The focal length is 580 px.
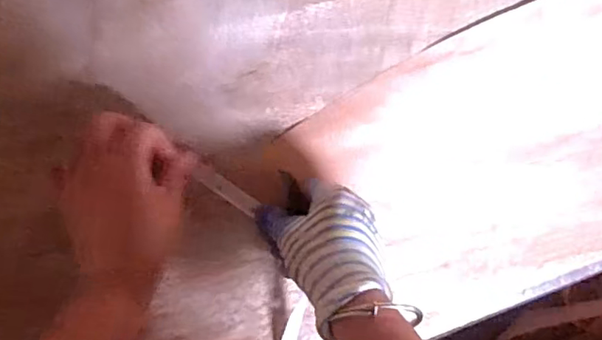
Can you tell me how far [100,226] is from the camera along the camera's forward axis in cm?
39.4

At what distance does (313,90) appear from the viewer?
47.4 centimetres

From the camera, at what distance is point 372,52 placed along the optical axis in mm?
481

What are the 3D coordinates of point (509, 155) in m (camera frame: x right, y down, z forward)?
(0.186, -0.013, 0.514)

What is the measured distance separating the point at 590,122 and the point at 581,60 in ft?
0.185

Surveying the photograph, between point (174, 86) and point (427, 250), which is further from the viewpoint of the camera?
point (427, 250)

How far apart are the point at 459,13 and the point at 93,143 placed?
0.319 metres

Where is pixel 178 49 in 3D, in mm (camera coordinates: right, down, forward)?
(-96, -95, 452)

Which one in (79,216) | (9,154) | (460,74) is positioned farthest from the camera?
(460,74)

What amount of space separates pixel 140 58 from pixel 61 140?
86mm

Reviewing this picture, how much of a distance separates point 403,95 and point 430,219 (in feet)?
0.358

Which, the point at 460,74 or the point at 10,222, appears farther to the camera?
the point at 460,74

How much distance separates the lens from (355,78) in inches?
18.85

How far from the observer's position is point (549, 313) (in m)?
1.359

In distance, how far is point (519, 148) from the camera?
1.692 ft

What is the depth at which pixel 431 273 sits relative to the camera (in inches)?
19.91

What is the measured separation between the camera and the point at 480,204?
51.4cm

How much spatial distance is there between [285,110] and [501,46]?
0.198m

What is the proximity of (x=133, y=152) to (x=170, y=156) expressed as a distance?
3.7 centimetres

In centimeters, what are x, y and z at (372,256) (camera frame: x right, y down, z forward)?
(5.1, 6.1, 40.7)

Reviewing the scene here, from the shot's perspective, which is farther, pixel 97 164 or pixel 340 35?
pixel 340 35

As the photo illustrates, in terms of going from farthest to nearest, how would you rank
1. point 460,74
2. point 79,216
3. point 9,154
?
point 460,74 > point 9,154 > point 79,216

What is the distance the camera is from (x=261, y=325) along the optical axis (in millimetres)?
474
